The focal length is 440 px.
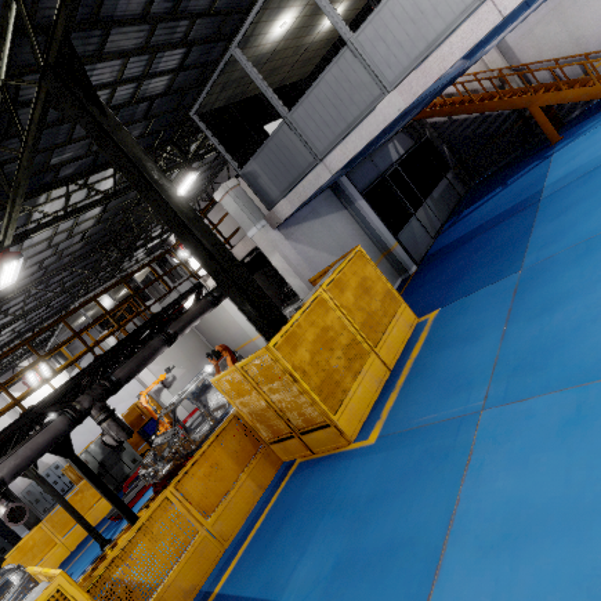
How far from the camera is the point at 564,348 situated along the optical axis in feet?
18.8

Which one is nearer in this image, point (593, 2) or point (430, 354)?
point (430, 354)

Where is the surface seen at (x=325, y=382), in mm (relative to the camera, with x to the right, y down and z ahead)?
(434, 1451, 7758)

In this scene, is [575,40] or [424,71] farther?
[575,40]

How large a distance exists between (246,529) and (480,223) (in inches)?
431

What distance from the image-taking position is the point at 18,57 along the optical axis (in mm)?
8365

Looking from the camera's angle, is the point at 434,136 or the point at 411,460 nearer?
the point at 411,460

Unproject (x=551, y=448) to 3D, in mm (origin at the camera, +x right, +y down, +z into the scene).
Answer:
(2563, 1517, 4512)

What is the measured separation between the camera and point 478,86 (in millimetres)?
18047

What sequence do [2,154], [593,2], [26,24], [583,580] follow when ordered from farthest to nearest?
[593,2] → [2,154] → [26,24] → [583,580]

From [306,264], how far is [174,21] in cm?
674

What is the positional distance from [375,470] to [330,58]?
1910 centimetres

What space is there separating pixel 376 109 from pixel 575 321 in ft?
17.2

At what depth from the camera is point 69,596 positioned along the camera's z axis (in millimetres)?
4337

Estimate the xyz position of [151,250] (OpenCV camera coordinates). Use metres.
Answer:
(-10.64, -3.48, 31.41)

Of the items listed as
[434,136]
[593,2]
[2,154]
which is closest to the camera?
[2,154]

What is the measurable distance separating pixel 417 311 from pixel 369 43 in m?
5.83

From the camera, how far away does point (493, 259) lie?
10278mm

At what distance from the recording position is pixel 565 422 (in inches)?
184

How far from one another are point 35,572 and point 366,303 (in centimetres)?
709

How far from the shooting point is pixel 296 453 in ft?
27.9

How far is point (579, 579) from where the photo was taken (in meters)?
3.29

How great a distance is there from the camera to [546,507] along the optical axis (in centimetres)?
398
